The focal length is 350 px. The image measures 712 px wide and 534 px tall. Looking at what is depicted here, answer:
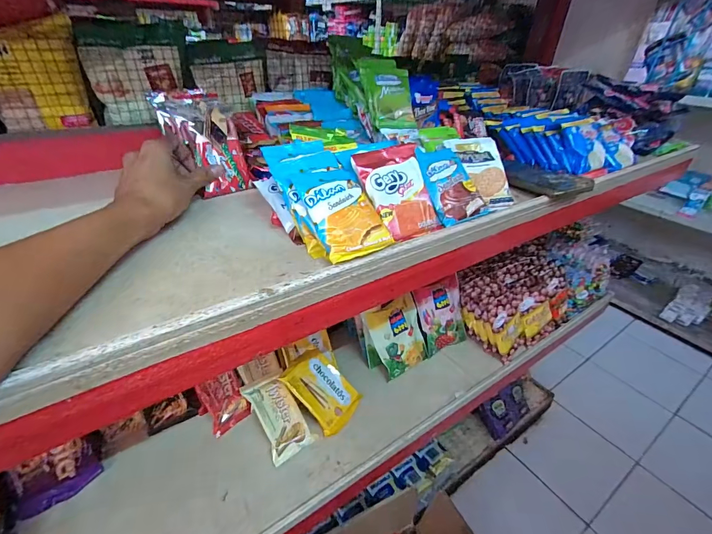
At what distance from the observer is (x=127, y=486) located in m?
0.529

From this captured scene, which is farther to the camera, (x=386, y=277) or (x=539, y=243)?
(x=539, y=243)

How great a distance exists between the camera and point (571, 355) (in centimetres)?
141.0

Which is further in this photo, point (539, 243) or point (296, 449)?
point (539, 243)

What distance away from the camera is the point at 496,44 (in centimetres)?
86.4

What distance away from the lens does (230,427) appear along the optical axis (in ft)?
1.978

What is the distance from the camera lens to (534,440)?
110.0 centimetres

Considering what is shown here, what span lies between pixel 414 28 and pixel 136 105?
2.417 feet

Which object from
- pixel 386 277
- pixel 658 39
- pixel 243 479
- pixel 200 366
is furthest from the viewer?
pixel 658 39

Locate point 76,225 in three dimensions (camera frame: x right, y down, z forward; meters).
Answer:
(-0.206, -0.030, 0.262)

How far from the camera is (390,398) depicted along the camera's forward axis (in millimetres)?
666

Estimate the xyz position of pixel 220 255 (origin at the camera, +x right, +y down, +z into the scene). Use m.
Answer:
(-0.128, -0.011, 0.334)

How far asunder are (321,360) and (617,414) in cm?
117.8

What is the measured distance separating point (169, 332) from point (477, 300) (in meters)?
0.631

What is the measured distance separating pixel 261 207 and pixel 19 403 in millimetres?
275

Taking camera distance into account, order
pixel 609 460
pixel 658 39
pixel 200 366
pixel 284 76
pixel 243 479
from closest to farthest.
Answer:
1. pixel 200 366
2. pixel 243 479
3. pixel 284 76
4. pixel 658 39
5. pixel 609 460

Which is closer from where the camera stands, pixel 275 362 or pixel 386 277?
pixel 386 277

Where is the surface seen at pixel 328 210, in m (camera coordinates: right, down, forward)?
(-0.026, -0.053, 0.331)

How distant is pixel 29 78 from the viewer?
442 mm

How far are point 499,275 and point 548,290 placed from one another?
10.7cm

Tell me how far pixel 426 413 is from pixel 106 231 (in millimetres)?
557

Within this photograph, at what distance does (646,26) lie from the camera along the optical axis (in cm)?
75.1

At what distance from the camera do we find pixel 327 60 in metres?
0.635
